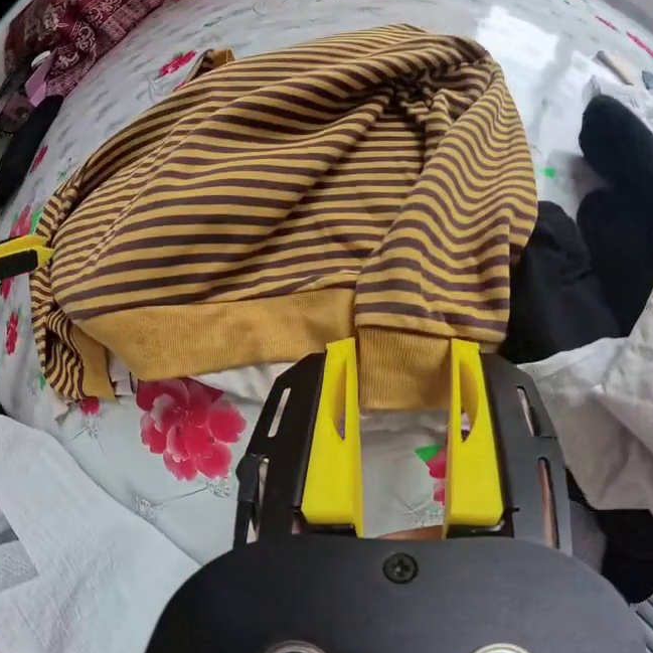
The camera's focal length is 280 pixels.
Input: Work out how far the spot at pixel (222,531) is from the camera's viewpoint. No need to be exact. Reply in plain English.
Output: I'd estimate 202 mm.
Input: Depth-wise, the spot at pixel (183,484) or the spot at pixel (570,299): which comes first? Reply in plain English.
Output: Going with the spot at pixel (570,299).
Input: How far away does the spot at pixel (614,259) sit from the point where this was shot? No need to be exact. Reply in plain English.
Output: Estimated at 136 mm.
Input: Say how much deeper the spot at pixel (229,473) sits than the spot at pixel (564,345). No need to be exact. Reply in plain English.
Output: Estimated 93 mm.
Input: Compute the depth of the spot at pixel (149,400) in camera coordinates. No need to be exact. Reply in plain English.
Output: I'd say 238 mm.
